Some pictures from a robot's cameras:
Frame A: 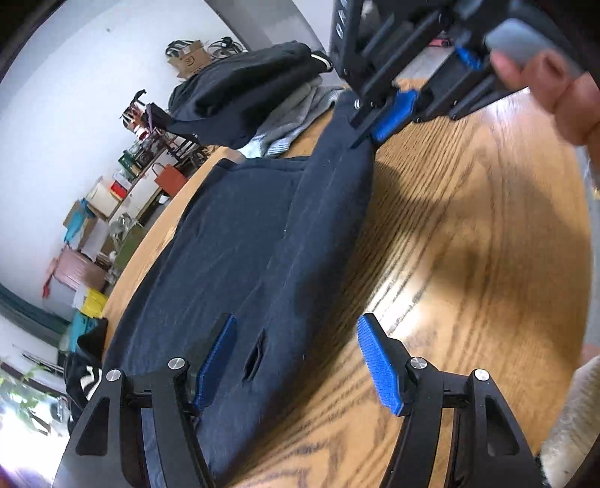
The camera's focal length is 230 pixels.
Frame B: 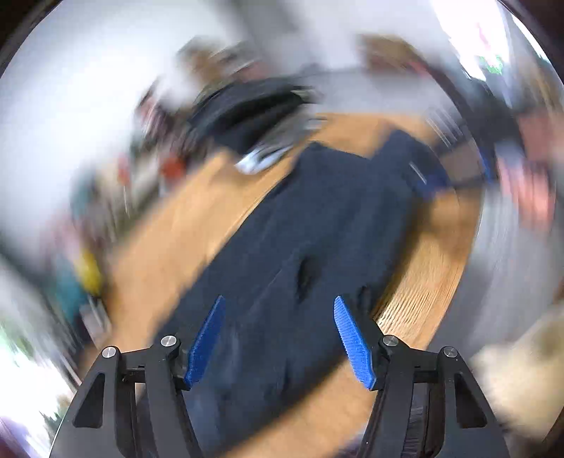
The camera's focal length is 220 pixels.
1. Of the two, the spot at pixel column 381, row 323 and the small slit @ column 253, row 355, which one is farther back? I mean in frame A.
The small slit @ column 253, row 355.
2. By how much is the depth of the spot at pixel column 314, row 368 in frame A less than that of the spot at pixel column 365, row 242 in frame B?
4.4 in.
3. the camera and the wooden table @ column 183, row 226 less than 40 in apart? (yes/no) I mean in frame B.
Yes.
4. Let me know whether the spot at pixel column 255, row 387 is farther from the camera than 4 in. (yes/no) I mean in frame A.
Yes.
